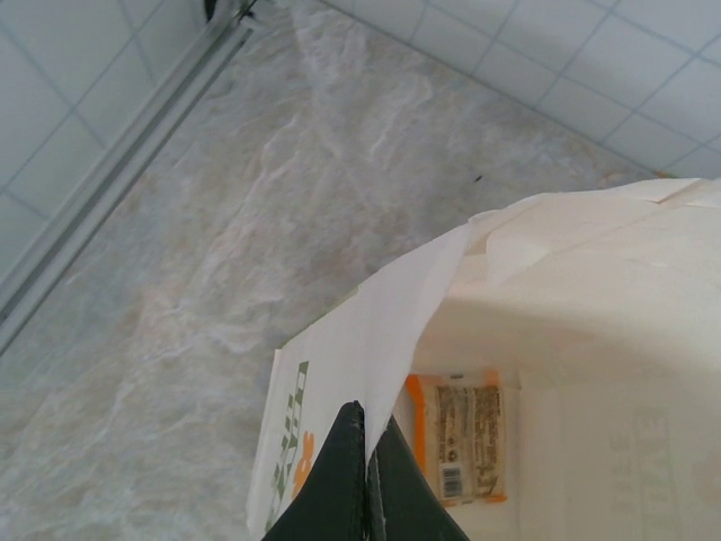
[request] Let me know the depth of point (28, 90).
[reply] Depth: 31.8 cm.
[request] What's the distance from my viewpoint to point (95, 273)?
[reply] Roughly 35.2 cm.
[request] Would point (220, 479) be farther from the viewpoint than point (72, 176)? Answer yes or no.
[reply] No
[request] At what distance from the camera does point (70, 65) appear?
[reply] The camera is 34.0 cm from point (70, 65).
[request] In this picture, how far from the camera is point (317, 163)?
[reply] Approximately 40.1 cm.
